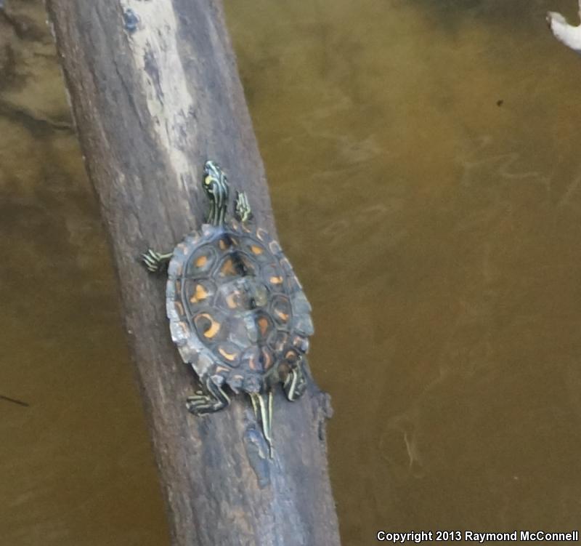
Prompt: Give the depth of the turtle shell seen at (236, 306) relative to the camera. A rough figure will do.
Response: roughly 60 cm

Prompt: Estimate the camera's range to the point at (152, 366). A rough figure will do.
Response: roughly 59 cm

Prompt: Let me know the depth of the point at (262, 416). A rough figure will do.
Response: roughly 58 cm

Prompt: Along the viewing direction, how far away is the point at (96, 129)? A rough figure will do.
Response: roughly 61 cm

